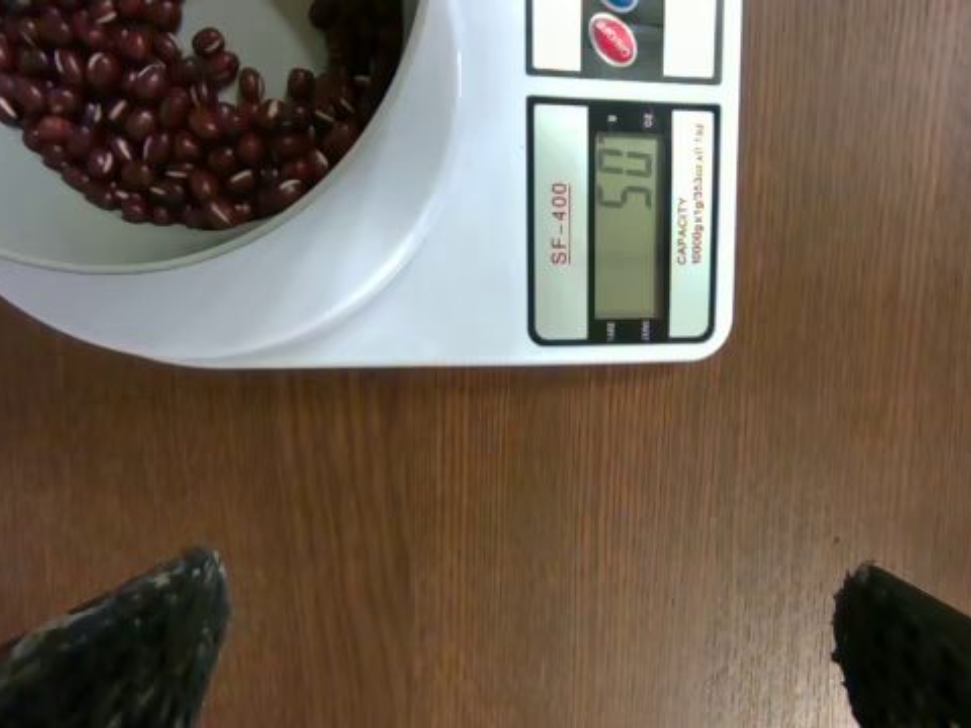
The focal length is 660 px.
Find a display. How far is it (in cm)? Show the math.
Location: (630, 296)
Opposite edges: (628, 134), (628, 318)
Span in pixels = 318 - 134 = 184 px
Real span ~ 5.2 cm
Depth = focal length * real span / span in pixels = 660 * 5.2 / 184 = 18.7 cm
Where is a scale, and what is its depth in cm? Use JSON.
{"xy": [508, 239], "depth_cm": 18.3}
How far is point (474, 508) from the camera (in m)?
0.216
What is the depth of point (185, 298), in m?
0.164
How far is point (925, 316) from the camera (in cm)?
21.7
